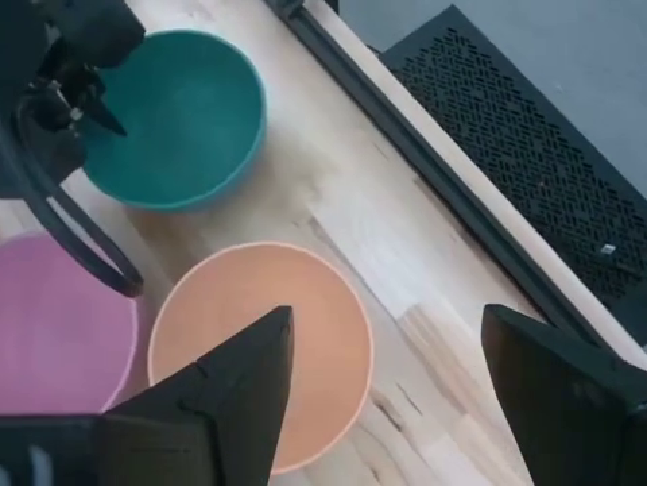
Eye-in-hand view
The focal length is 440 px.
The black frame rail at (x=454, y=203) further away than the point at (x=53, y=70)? Yes.
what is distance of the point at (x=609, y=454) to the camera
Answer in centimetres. 6.0
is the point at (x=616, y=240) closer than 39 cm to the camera No.
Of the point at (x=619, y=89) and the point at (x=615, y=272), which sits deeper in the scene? point at (x=619, y=89)
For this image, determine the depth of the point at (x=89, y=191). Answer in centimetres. 41.1
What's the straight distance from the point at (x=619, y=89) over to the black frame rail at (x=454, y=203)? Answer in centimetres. 133.4
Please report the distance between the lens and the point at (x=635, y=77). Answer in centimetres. 132.2
